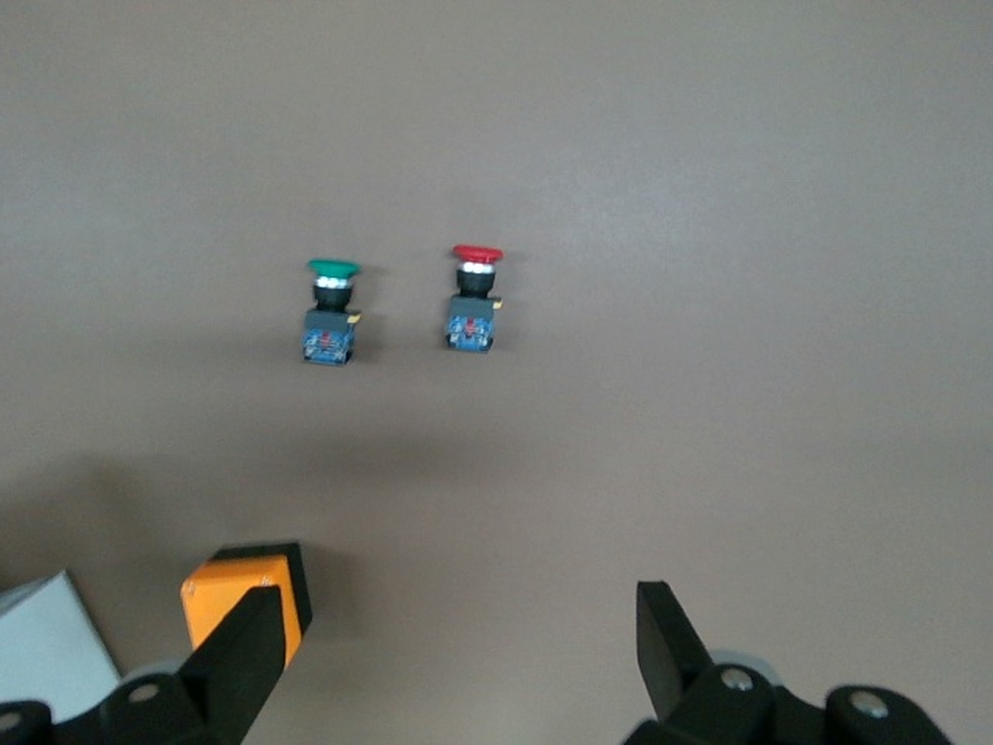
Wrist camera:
**Question:** Which way is the red cap from the hand, and how far along each of the hand's axes in centimeters? Roughly is fine. Return JSON. Count right and down and forward as positive.
**Answer:** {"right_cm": 0, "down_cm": -11, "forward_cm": 30}

